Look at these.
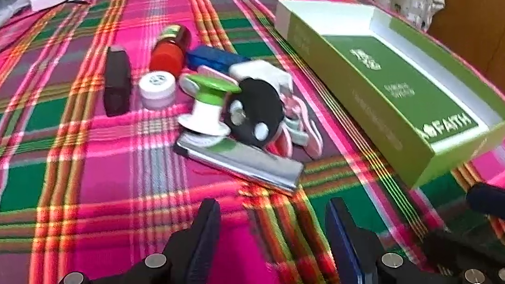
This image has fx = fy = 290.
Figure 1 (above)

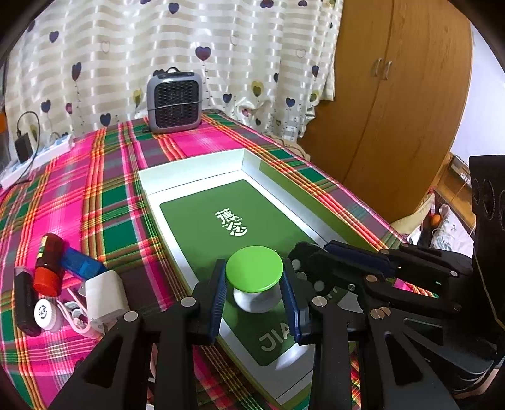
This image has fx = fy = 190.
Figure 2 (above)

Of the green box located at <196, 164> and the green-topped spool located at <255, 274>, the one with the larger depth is the green box.
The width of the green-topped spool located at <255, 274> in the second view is 2.8 centimeters.
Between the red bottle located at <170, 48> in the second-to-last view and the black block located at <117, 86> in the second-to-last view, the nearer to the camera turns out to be the black block.
